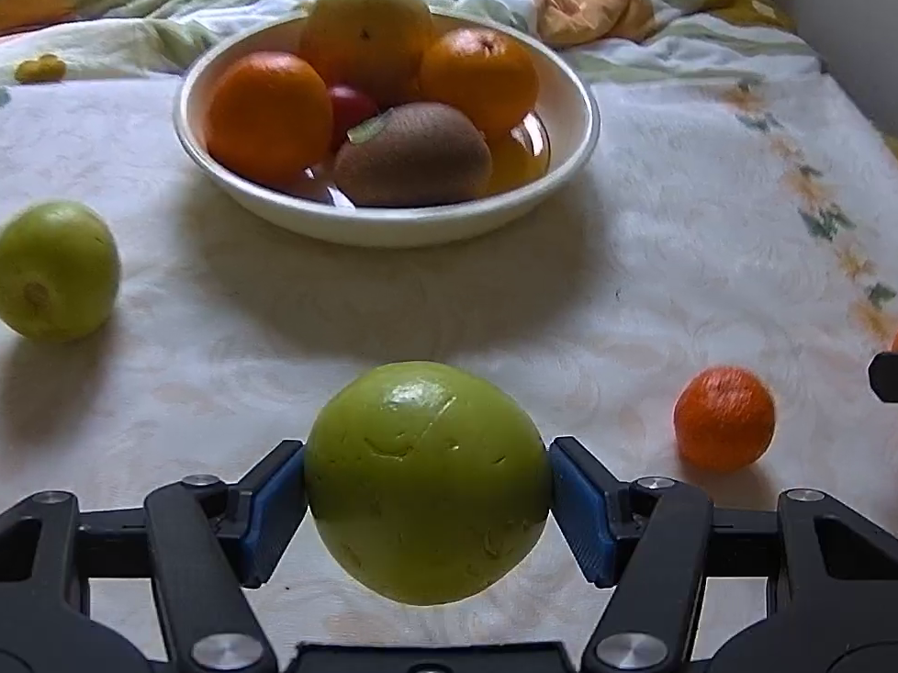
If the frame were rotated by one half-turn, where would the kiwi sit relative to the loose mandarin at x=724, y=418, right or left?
Right.
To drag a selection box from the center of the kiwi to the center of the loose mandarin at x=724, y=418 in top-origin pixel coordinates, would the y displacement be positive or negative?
Positive.
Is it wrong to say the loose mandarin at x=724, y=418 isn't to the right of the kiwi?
Yes.
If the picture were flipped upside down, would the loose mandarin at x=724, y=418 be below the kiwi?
No.
